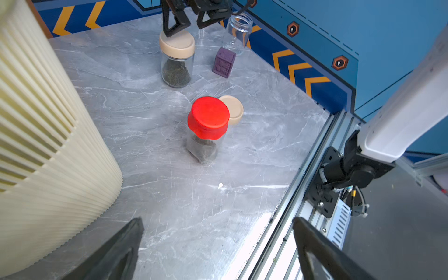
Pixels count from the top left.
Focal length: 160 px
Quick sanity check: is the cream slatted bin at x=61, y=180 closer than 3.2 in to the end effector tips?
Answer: no
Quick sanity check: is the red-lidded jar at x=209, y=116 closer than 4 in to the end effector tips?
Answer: no
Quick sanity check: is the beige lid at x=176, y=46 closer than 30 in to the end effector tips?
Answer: yes
